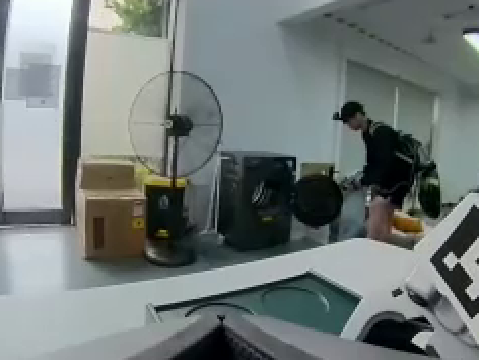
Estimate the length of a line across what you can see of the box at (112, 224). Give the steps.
Real span ~ 52.0 cm
Edges: (78, 224), (145, 224)
Apparent span = 145 - 78 = 67 px
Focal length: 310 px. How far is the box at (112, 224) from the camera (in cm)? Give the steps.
Distance from the camera = focal length * real span / apparent span = 310 * 52.0 / 67 = 240.6 cm
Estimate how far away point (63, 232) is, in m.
2.696
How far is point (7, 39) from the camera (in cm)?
240.7
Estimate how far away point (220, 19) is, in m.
3.128
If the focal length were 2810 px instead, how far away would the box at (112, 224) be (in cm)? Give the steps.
Distance from the camera = focal length * real span / apparent span = 2810 * 52.0 / 67 = 2180.9 cm
